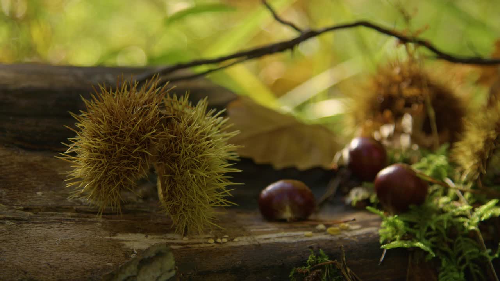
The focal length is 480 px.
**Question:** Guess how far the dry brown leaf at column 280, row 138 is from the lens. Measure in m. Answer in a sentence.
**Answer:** The dry brown leaf at column 280, row 138 sits 0.293 m from the camera.

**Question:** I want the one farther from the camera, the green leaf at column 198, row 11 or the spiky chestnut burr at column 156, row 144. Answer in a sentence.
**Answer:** Of the green leaf at column 198, row 11 and the spiky chestnut burr at column 156, row 144, the more remote from the camera is the green leaf.

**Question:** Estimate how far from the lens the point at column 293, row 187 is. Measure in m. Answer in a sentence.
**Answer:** In this image, the depth of the point at column 293, row 187 is roughly 0.244 m.

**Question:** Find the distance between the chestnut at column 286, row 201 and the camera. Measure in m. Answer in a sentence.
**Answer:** The chestnut at column 286, row 201 lies at roughly 0.241 m from the camera.

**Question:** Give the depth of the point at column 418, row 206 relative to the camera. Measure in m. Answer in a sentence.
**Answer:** The camera sees the point at column 418, row 206 at a depth of 0.249 m.

